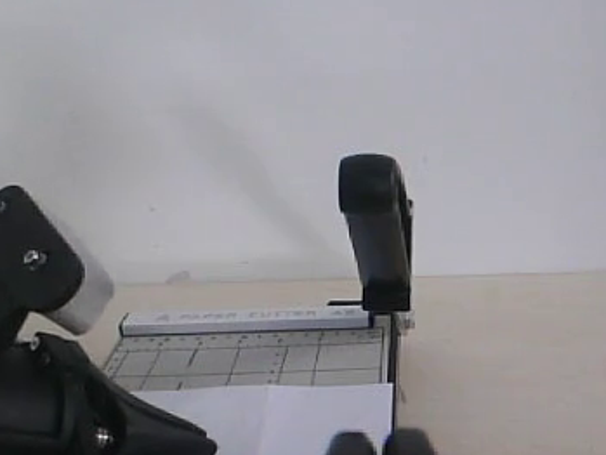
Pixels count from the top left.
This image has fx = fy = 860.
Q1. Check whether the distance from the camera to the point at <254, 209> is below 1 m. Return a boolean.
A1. true

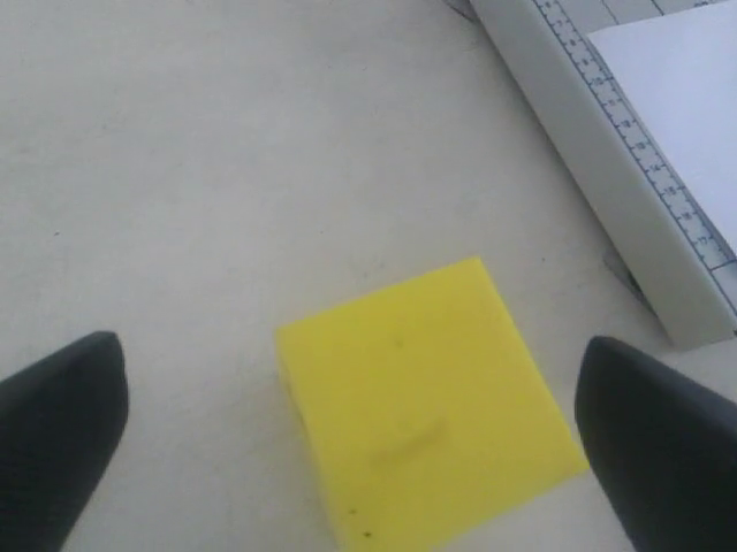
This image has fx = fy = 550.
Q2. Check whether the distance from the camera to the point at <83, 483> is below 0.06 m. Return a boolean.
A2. false

